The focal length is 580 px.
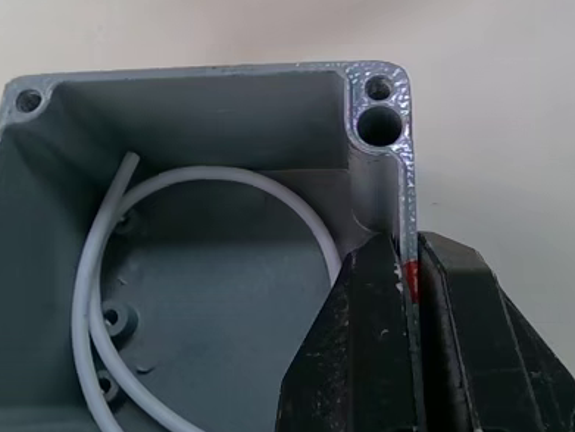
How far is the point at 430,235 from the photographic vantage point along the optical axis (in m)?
0.096

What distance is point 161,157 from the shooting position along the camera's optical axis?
0.131m

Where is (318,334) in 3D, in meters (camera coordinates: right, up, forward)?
(0.004, -0.014, 0.071)

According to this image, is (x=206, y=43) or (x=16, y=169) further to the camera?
(x=206, y=43)

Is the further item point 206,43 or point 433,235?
point 206,43

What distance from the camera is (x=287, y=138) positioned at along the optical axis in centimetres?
11.9

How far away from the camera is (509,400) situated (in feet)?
0.193

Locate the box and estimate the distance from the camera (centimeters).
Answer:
(187,299), 12.7 centimeters

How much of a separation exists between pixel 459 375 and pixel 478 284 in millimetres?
16

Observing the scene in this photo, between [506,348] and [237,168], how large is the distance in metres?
0.082

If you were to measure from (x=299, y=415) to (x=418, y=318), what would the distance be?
2.5 cm

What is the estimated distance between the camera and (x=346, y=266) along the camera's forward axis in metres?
0.084

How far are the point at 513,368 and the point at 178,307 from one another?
0.080 meters

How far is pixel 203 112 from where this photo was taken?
112 millimetres

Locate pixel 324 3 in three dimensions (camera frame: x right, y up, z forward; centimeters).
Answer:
(1.0, 5.9, 15.9)

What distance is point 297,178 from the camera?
0.429 feet

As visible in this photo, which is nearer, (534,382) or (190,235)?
(534,382)

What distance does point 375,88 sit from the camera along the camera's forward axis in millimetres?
99
